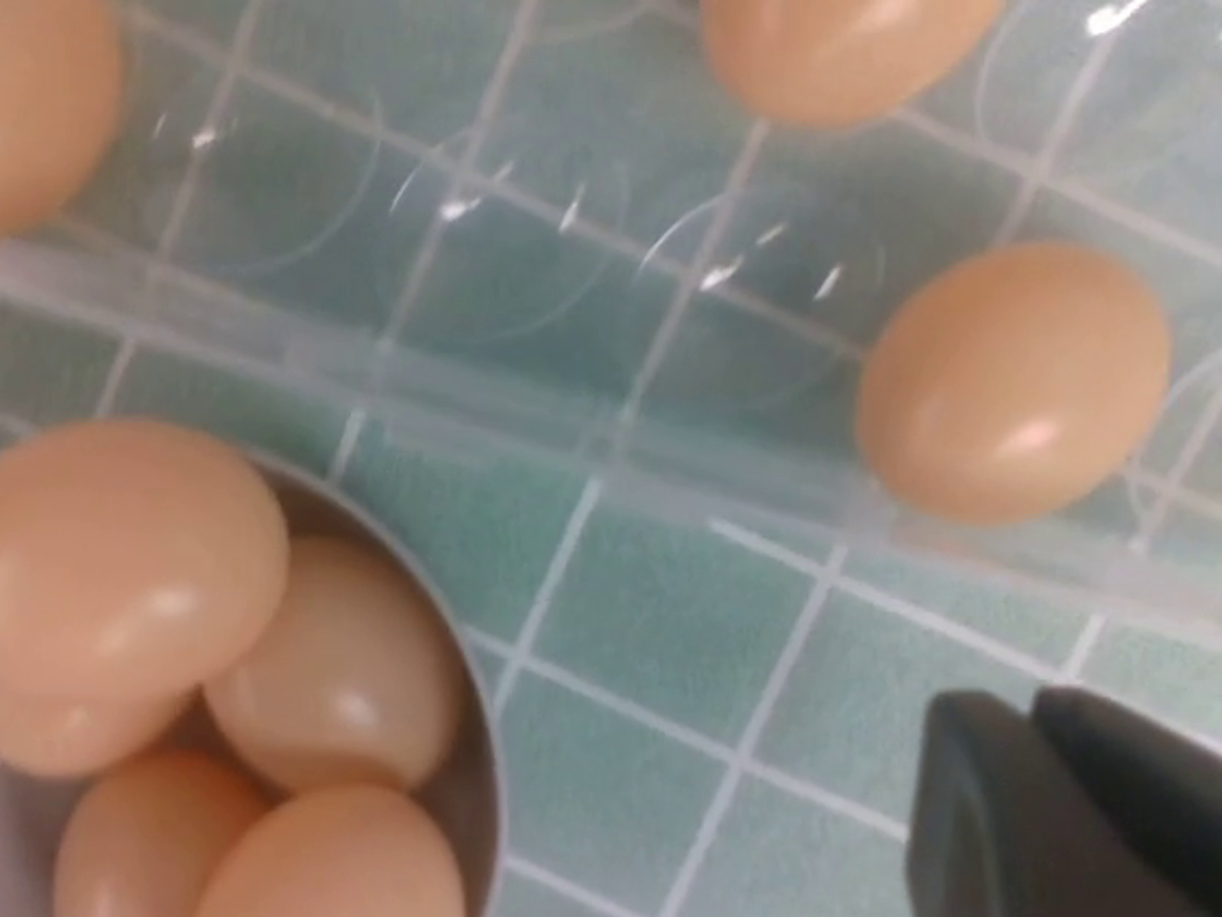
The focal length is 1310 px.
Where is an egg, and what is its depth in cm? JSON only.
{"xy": [1016, 382], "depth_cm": 19.6}
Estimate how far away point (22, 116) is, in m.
0.214
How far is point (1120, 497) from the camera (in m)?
0.243
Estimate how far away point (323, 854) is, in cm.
20.6
